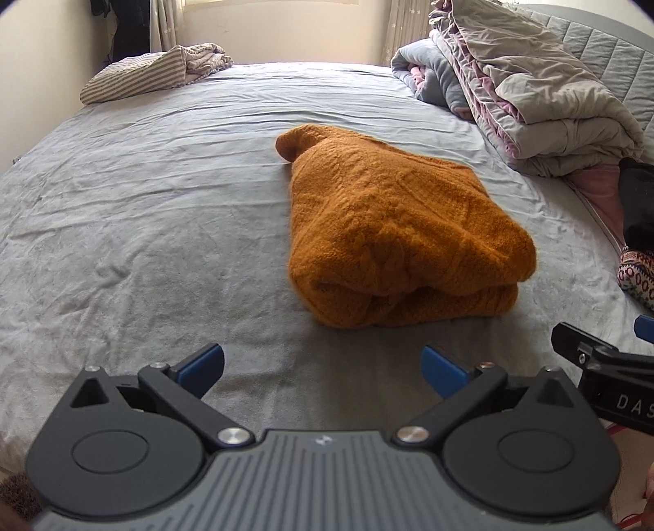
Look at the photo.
the surface at x=474, y=44 depth estimate: 61 cm
the surface at x=257, y=311 depth from viewpoint: 28 cm
depth of the surface at x=410, y=405: 23 cm
Euclidean the surface at x=450, y=273–the surface at x=410, y=405: 11 cm
the surface at x=180, y=241 range from camera: 34 cm
